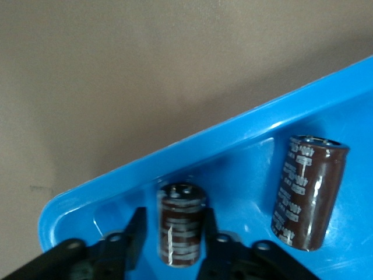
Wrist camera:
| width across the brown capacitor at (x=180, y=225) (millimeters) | 27 |
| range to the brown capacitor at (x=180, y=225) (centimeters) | 13.2 |
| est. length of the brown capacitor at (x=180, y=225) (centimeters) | 5.3 |
